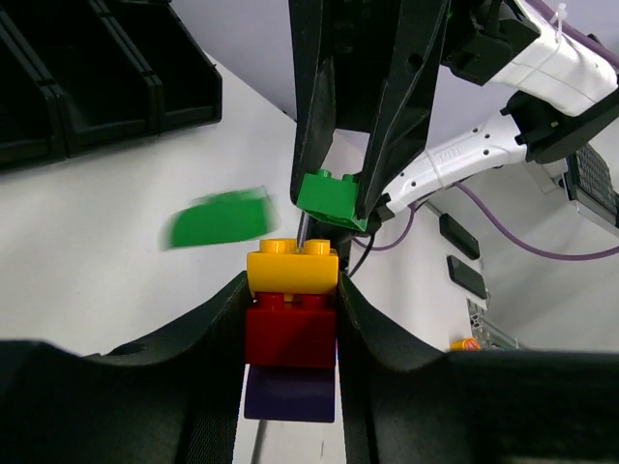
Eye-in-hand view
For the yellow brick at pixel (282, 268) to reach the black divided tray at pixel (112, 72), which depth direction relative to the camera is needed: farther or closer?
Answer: Farther.
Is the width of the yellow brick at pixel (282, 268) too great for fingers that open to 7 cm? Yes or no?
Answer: No.
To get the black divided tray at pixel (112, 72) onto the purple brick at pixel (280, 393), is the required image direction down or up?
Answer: Down.
